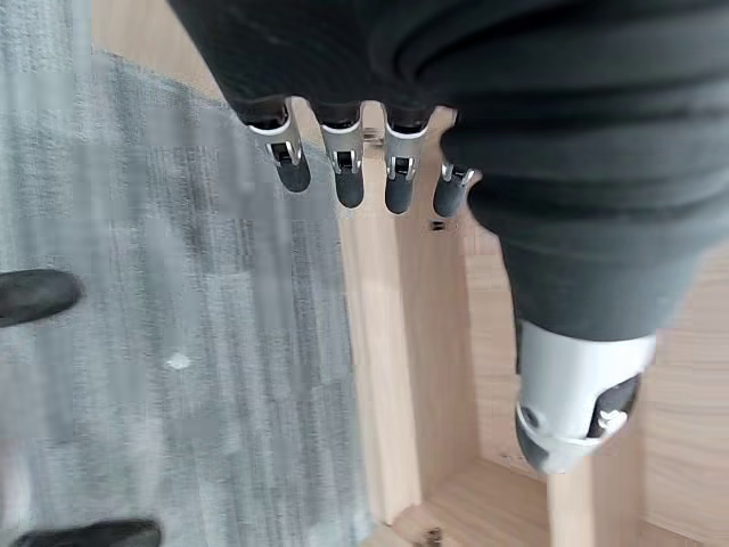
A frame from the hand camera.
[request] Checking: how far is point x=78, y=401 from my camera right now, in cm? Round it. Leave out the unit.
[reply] 50
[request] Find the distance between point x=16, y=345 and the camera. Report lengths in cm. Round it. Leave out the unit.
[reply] 46
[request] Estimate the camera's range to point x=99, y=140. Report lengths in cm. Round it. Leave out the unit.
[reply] 51
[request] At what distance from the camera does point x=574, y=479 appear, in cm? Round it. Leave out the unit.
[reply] 48
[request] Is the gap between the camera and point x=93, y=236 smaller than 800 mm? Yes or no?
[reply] Yes.
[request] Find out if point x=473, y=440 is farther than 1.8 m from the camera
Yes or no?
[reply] No.
